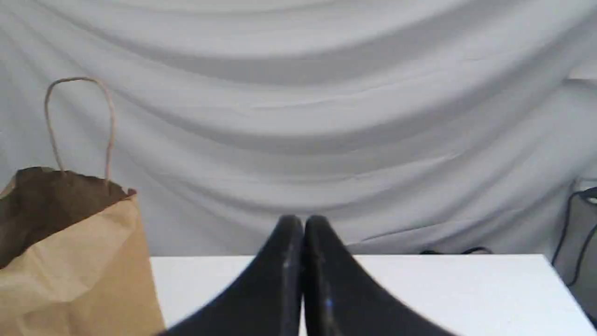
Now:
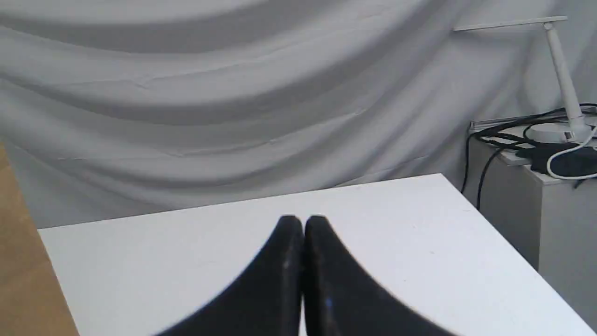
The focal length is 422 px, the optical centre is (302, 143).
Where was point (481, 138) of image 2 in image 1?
[587, 199]
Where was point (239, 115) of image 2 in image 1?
[326, 148]
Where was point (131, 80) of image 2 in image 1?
[230, 107]
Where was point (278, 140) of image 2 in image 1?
[362, 176]
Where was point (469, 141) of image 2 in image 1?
[572, 200]
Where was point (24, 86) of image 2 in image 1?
[137, 105]
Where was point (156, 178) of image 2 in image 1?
[243, 199]
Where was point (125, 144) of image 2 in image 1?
[218, 166]
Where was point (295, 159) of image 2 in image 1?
[377, 196]
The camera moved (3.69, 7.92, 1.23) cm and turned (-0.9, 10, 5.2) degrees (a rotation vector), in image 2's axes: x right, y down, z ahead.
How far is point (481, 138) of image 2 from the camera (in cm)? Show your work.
Same point in image 1: (587, 199)
Lens distortion: small
Corrected for the turn = (587, 199) rotated by (0.9, -10, -5.2) degrees = (493, 167)
Disparity in y = 167 − 138 = 29 px
Pixels from centre = 167 − 143 = 24 px
Depth = (focal length × move down − pixels from centre × move ahead) / disparity = (422 × 7.92 − 24 × 1.23) / 29 = (3342.24 − 29.52) / 29 = 3312.72 / 29 = 114.2 cm
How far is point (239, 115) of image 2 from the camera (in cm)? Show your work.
Same point in image 1: (326, 148)
Lens distortion: small
Corrected for the turn = (326, 148) rotated by (0.9, -10, -5.2) degrees = (252, 143)
Disparity in y = 143 − 115 = 28 px
Pixels from centre = 143 − 143 = 0 px
Depth = (focal length × move down − pixels from centre × move ahead) / disparity = (422 × 7.92 − 0 × 1.23) / 28 = (3342.24 − 0) / 28 = 3342.24 / 28 = 119.4 cm
